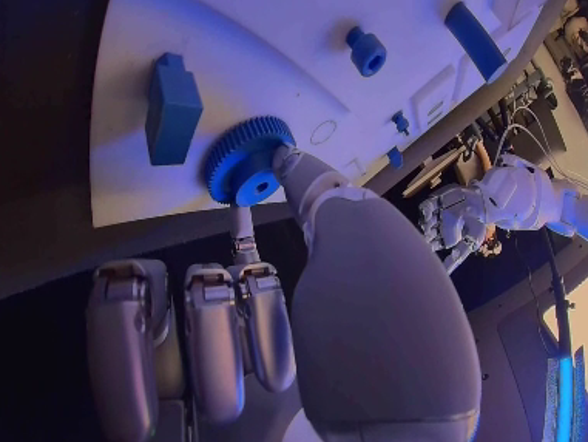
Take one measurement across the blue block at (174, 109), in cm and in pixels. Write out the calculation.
Physical size ≈ 3.0 cm
Edge pixels: (170, 164), (179, 56)
Apparent size = √((179 − 170)² + (164 − 56)²) = 108 px
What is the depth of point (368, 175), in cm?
33.4
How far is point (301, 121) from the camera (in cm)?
12.5
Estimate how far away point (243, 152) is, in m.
0.10
